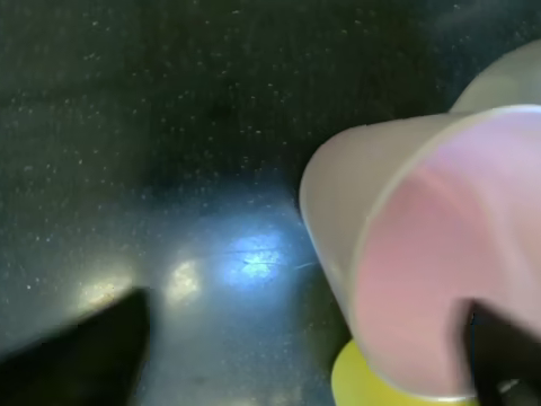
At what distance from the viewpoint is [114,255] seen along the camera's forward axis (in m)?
0.149

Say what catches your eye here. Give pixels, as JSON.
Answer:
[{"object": "pink cup", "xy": [475, 236]}]

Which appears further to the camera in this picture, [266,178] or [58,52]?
[266,178]

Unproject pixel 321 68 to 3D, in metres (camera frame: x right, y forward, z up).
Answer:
(0.021, 0.149, 0.055)

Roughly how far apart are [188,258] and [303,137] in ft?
0.232

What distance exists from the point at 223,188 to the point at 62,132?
0.061 m

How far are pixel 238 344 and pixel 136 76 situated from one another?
0.123 meters

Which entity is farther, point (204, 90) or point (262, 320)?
point (262, 320)

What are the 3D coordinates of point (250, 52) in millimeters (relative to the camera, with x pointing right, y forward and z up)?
(-7, 142, 58)

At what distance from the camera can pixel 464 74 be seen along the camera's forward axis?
16.4 cm

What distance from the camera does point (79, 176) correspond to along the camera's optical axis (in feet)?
0.455

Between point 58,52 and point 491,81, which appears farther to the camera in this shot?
point 491,81

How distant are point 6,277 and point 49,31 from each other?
9.2 centimetres

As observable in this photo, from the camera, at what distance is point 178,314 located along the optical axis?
85 mm

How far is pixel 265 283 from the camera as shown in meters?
0.166

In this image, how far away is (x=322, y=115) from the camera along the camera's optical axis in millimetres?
154

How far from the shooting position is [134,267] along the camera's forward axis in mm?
152

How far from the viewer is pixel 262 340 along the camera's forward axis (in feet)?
0.568
